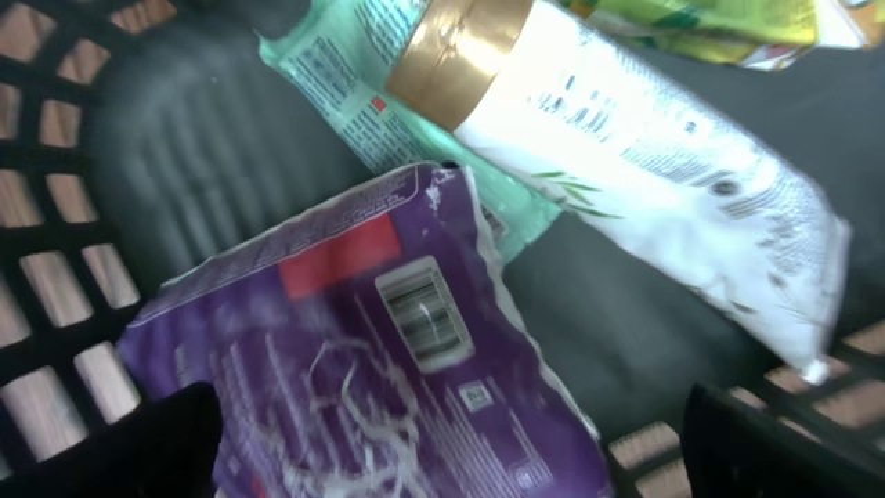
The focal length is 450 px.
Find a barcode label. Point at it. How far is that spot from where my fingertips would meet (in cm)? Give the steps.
Where the fingertips would meet: at (440, 409), depth ≈ 9.5 cm
Barcode label: at (412, 289), depth ≈ 13.3 cm
Ahead = object depth − fingertip depth = 13.3 − 9.5 = 3.8 cm
Right of the fingertips ≈ -0.8 cm
Down from the fingertips ≈ -2.2 cm
Straight-line distance = √(ahead² + right² + down²) = √(3.8² + (-0.8)² + (-2.2)²) = 4.5 cm
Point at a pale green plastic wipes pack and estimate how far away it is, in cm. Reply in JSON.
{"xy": [336, 54], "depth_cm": 17.3}
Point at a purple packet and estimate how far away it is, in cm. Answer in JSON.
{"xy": [346, 325], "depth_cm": 13.4}
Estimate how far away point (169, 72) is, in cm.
18.7
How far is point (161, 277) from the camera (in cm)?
19.1
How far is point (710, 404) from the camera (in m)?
0.081
